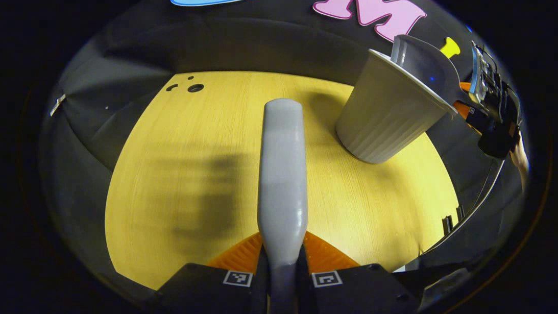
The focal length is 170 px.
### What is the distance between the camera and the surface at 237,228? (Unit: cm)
24.3 centimetres

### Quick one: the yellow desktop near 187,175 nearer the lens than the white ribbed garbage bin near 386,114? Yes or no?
No

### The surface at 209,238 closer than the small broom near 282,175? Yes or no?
No

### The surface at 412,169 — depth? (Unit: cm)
39.7 centimetres

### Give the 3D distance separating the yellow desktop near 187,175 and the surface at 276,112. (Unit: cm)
24.3 centimetres

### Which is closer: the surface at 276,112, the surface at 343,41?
The surface at 276,112

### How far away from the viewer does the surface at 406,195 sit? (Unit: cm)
33.4 centimetres

